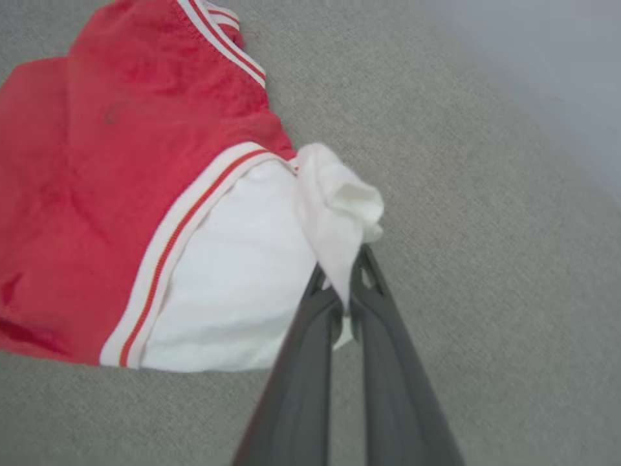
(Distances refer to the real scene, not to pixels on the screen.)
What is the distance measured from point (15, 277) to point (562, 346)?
356 mm

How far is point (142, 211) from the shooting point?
0.572ft

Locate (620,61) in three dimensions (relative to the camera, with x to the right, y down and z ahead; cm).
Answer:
(35.1, -19.6, 30.9)

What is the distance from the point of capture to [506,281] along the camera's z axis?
22.4cm

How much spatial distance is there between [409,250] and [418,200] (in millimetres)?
39

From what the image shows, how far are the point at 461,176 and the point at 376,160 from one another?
7.2 centimetres

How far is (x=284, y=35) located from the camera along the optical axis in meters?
0.249

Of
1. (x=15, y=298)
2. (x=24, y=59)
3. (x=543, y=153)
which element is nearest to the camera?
(x=15, y=298)

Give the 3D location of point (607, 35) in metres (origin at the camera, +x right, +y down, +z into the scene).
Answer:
(0.331, -0.221, 0.304)

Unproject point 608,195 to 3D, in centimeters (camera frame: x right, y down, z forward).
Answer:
(28.8, -3.6, 27.1)

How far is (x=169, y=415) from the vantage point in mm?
189

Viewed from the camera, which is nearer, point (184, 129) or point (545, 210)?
point (184, 129)

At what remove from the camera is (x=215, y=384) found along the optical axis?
0.192 metres

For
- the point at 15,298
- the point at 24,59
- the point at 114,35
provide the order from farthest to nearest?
the point at 24,59, the point at 114,35, the point at 15,298

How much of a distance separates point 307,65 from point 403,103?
82 millimetres

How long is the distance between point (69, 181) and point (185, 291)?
3.87 inches

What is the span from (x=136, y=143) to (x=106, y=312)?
92mm

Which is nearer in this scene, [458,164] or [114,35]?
[114,35]

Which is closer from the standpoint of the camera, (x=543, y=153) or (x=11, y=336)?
(x=11, y=336)

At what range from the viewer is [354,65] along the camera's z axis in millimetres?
252

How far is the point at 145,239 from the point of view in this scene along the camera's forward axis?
17.0 cm

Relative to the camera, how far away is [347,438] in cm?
19.2

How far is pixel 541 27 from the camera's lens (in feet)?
1.149
